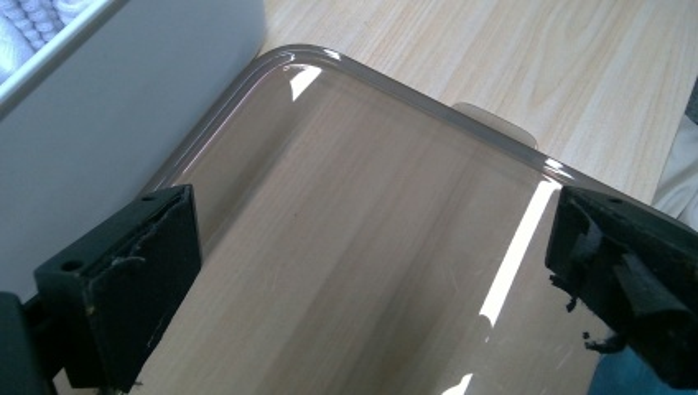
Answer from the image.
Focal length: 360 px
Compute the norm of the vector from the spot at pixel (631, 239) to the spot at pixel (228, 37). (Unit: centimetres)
The vector from the spot at pixel (631, 239) to the spot at pixel (228, 37) has a length of 15.9 centimetres.
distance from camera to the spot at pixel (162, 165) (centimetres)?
The range from the camera to the spot at pixel (162, 165) is 16.0 centimetres.
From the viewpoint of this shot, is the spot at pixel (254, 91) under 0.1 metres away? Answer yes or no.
no
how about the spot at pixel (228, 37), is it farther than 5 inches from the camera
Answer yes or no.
yes
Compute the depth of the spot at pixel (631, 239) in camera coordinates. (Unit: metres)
From the viewpoint of this photo, the spot at pixel (631, 239) is 0.069 metres away.
